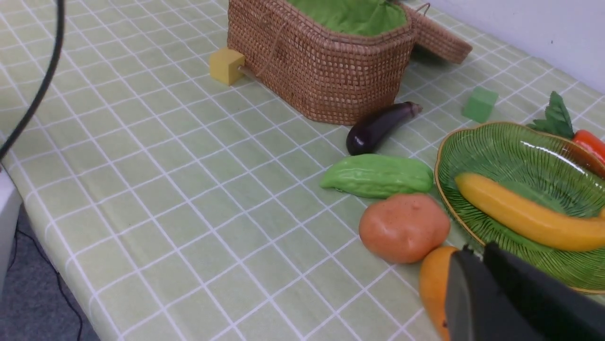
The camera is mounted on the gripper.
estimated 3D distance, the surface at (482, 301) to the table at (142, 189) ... 43 cm
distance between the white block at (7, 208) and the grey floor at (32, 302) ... 82 cm
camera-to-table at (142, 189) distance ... 46 cm
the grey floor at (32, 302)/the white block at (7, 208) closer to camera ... the white block
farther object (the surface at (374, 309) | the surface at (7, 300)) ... the surface at (7, 300)
